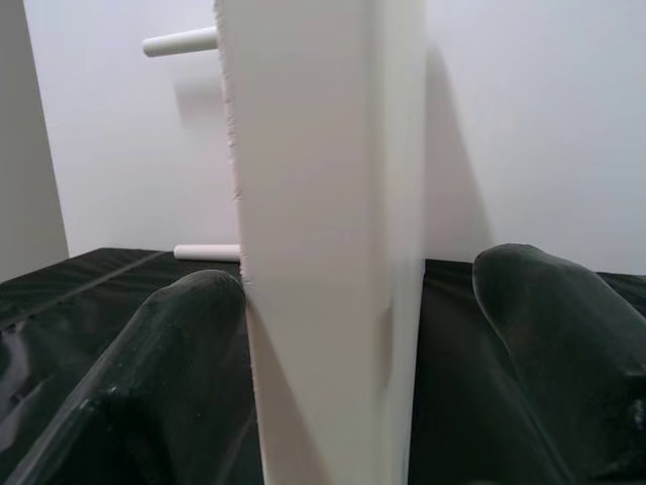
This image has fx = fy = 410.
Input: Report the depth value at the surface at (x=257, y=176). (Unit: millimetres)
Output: 89
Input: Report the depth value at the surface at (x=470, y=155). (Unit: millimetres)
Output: 554
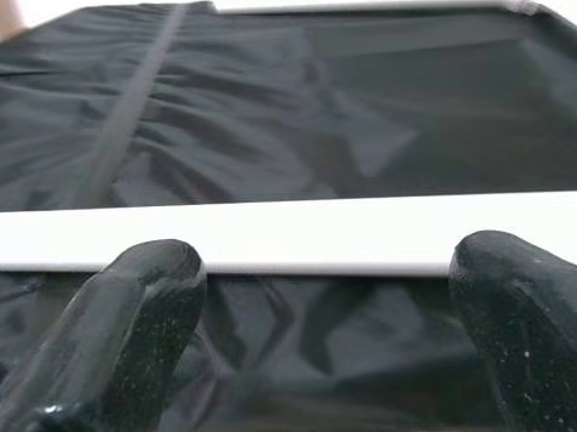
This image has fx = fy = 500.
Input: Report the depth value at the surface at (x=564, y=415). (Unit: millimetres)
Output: 65
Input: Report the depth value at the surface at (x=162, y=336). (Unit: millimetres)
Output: 76
